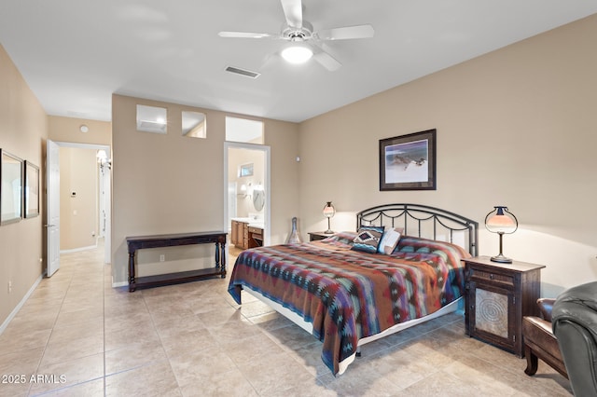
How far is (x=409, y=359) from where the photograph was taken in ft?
8.70

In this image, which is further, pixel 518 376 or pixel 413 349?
pixel 413 349

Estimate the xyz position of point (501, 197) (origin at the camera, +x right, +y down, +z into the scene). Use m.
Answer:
(2.18, -0.02, 3.30)

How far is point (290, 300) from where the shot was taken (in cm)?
289

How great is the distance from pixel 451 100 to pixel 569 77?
1.13 meters

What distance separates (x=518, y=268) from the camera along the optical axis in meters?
2.69

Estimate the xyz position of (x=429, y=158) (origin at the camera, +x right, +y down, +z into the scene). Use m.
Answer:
(1.71, -0.52, 4.00)

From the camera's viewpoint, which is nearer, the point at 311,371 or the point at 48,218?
the point at 311,371

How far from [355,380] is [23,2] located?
400 cm

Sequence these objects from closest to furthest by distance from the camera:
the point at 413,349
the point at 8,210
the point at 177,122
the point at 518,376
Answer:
the point at 518,376 < the point at 413,349 < the point at 8,210 < the point at 177,122

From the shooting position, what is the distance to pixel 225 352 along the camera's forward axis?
2768 mm

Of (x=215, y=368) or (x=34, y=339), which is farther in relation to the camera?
(x=34, y=339)

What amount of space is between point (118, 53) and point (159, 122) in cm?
194

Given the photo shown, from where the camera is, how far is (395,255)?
356 centimetres

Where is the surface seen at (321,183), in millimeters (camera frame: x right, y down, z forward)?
(446, -300, 5996)

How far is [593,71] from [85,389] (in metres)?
4.85

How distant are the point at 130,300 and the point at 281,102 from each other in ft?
12.3

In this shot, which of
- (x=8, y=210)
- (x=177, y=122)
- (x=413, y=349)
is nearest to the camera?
(x=413, y=349)

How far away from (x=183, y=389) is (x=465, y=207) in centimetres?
339

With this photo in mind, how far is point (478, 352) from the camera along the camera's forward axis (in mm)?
2748

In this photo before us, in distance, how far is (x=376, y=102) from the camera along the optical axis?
188 inches

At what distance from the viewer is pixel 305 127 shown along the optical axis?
6480 millimetres

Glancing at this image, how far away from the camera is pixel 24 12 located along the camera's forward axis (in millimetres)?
2633
